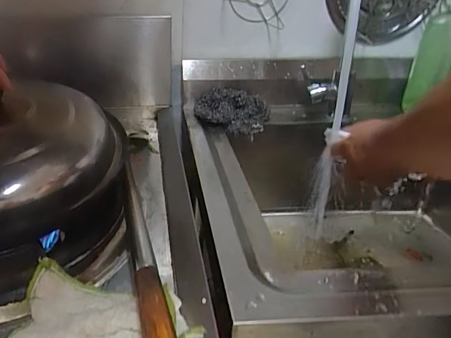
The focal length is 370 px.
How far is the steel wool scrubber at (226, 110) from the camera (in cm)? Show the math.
Endpoints: (197, 97), (266, 122)
Actual span ≈ 15.7 cm
Apparent span = √((266 - 197)² + (122 - 97)²) = 73 px
Distance from the camera = focal length × actual span / apparent span = 370 × 15.7 / 73 = 79.6 cm
